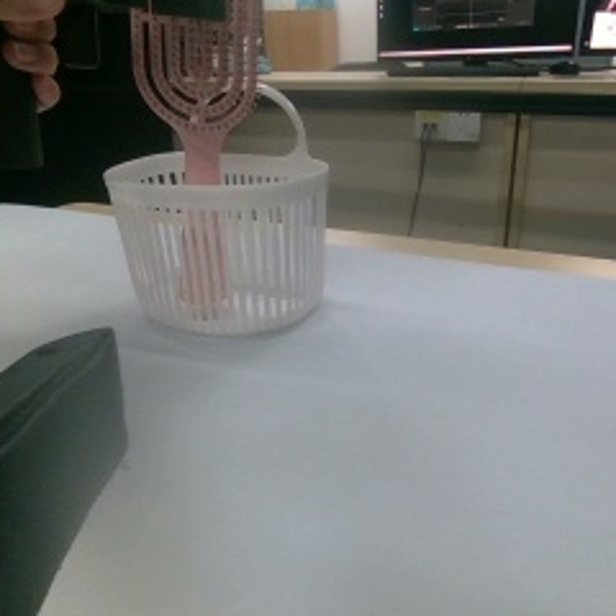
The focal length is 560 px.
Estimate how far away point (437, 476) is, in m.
0.230
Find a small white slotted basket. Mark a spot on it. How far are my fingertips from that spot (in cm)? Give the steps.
Where the fingertips would meet: at (389, 339), depth ≈ 11.2 cm
Small white slotted basket: at (224, 242), depth ≈ 31.3 cm
Forward = object depth - fingertip depth = 31.3 - 11.2 = 20.1 cm
Right of the fingertips ≈ -7.7 cm
Down from the fingertips ≈ -4.3 cm
Straight-line distance = √(forward² + right² + down²) = √(20.1² + (-7.7)² + (-4.3)²) = 21.9 cm
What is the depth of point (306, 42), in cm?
246.2
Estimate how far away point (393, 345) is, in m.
0.328
